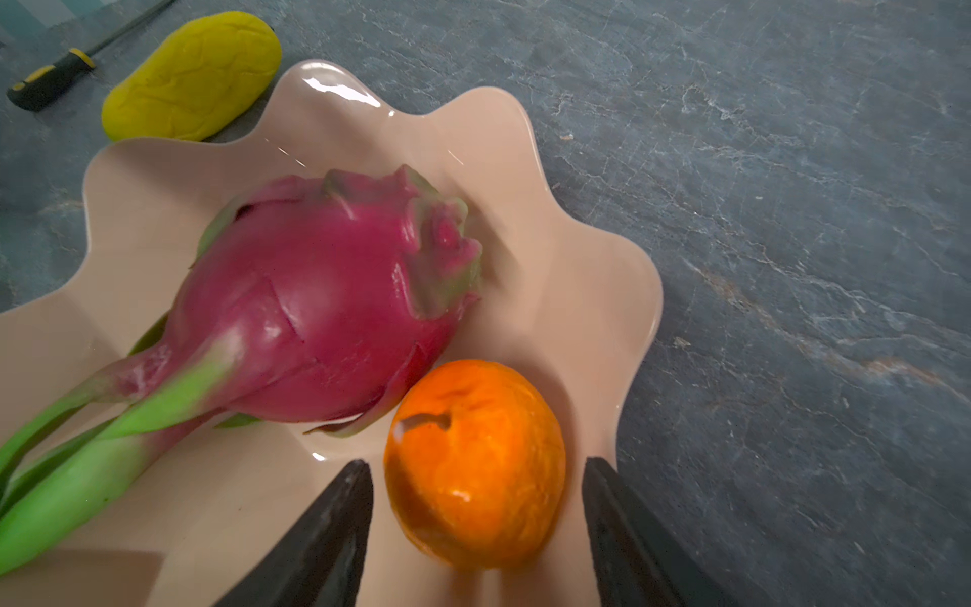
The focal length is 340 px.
Q1. Need to move the gripper away from the dragon fruit at pixel (315, 315) — which way sideways should it go?
A1. right

Q2. If the dragon fruit at pixel (315, 315) stays put, which way does the fruit bowl at pixel (630, 294) go to reach it, right or left?
A2. left

Q3. I need the gripper to get closer to the fruit bowl at pixel (630, 294). In the image, should it go down or up?
A3. up

Q4. Would 0.89 inches of travel straight ahead put the fingertips short of the fruit bowl at pixel (630, 294)?
A4. yes

